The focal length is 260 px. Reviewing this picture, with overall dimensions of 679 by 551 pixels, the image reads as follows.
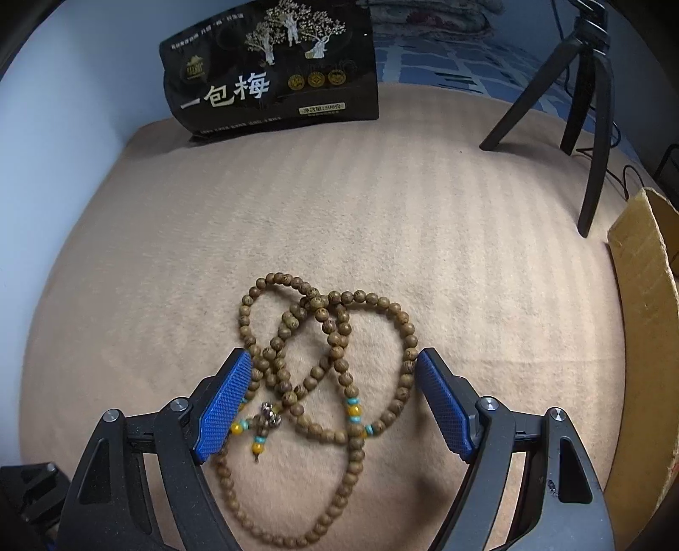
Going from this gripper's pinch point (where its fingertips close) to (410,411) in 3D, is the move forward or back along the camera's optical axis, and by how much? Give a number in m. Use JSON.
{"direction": "back", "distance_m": 0.021}

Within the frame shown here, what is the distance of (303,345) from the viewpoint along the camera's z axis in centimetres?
13.1

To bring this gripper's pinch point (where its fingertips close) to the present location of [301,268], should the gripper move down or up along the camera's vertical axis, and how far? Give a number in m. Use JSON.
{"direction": "up", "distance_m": 0.044}

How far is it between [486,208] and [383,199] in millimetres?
74

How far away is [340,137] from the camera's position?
8.53 inches

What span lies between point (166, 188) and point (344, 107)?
20.6 cm

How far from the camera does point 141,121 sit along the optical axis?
0.345m

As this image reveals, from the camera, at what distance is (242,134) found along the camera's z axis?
0.828ft

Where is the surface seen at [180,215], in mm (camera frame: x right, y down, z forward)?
(-138, -60, 200)

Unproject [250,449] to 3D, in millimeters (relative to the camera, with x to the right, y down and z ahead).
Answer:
(-42, 85, 108)

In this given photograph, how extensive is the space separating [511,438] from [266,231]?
17.3 cm

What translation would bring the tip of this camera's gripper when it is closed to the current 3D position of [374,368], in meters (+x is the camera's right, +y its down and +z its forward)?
(0.018, 0.005, -0.009)

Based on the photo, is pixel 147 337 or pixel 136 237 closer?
pixel 147 337

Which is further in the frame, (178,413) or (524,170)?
(524,170)

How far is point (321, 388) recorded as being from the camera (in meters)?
0.119

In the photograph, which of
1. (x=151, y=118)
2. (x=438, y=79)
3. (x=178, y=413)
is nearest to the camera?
(x=178, y=413)

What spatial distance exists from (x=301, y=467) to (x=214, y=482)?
0.174 ft

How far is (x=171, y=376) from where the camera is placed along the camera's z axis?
0.132 m

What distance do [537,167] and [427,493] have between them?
0.264m

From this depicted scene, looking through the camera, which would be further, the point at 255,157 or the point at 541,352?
the point at 255,157

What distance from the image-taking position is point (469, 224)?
0.150 metres

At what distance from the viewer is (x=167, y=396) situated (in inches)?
4.95

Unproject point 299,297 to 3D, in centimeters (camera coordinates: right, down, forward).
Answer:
(-1.9, 0.9, 14.4)

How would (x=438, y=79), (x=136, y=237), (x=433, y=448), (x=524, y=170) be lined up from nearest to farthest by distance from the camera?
1. (x=433, y=448)
2. (x=524, y=170)
3. (x=136, y=237)
4. (x=438, y=79)

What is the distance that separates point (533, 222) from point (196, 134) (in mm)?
361

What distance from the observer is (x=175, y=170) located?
0.245 meters

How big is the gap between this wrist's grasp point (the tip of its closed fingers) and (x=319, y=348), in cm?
0.9
